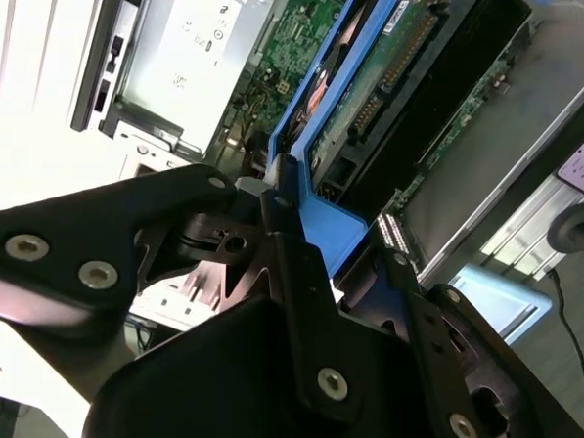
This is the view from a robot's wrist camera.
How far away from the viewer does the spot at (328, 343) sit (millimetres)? 73 millimetres
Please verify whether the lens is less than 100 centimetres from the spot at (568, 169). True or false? true
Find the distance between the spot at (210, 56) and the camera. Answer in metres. 0.286 metres
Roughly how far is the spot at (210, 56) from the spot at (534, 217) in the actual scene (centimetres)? 48.4 centimetres
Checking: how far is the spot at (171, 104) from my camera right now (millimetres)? 304 millimetres
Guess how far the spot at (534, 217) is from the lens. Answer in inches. 21.0 inches
